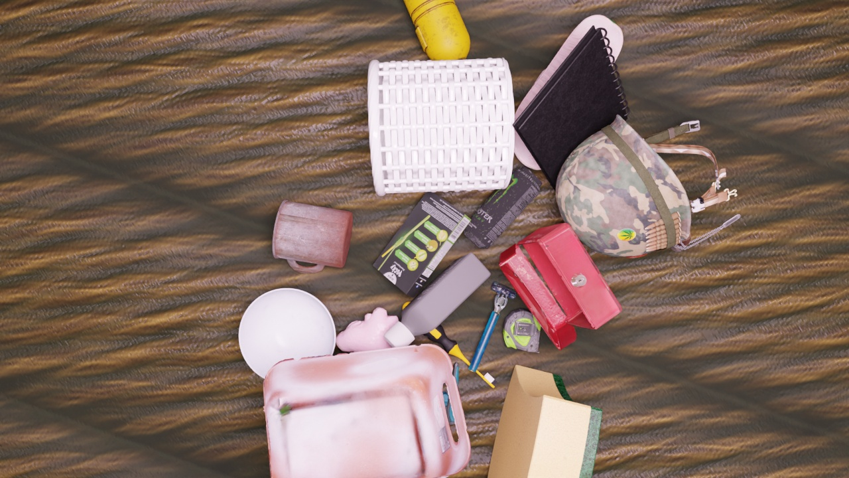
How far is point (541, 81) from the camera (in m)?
0.892
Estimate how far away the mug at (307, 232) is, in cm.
93.2
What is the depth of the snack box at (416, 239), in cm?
93.4
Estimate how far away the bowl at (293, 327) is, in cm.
93.6
